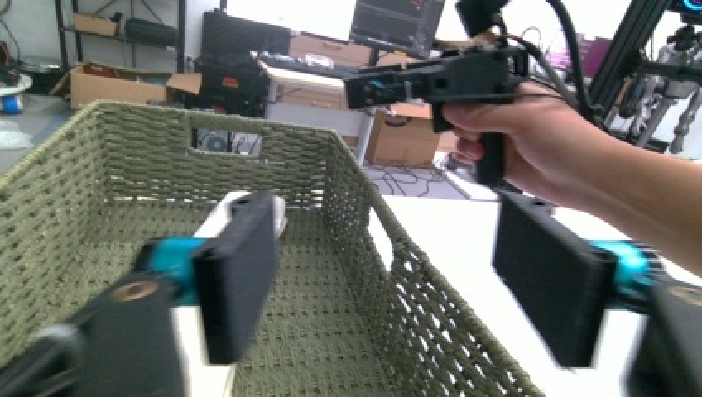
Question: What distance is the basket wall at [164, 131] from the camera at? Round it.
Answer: 16 inches

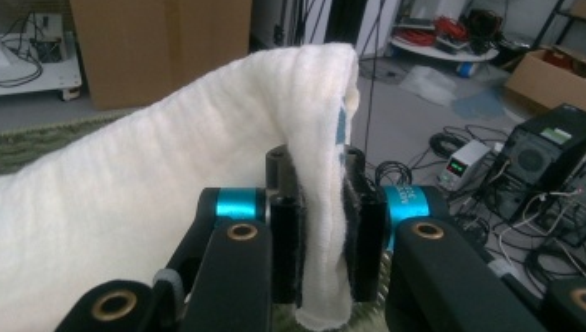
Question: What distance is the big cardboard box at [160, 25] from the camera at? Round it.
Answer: 56 inches

